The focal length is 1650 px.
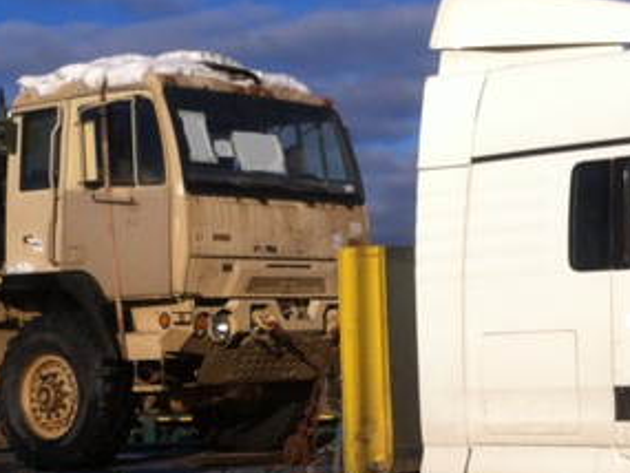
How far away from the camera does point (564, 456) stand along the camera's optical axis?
26.9 ft

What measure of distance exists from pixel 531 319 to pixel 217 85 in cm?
389

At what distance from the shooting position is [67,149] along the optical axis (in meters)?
11.5

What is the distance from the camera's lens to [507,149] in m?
8.59

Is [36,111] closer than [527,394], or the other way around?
[527,394]

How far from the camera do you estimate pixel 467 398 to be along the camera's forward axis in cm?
856

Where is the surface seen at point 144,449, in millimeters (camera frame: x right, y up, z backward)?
(-1415, -1775, -13623)

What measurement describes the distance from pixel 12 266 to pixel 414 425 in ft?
12.5

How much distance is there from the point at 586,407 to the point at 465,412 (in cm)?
69

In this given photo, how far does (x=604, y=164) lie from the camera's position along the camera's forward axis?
824 centimetres

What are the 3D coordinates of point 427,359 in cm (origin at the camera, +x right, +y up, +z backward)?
(59, -65, -870)

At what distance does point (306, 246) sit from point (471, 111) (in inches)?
117

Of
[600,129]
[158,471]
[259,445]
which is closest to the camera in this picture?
[600,129]

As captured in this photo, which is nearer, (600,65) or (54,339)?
(600,65)

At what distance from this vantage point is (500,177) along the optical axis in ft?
28.2

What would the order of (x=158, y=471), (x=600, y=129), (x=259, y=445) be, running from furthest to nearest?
1. (x=259, y=445)
2. (x=158, y=471)
3. (x=600, y=129)

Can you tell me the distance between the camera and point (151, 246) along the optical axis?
36.0 ft

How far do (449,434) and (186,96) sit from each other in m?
3.66

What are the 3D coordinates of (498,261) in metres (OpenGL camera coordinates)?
(0.94, -0.13, -8.50)

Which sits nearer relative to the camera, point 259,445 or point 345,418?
point 345,418

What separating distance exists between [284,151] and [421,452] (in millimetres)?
3297

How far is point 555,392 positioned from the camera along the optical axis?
8268 millimetres

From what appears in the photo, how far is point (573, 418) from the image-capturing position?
818 cm
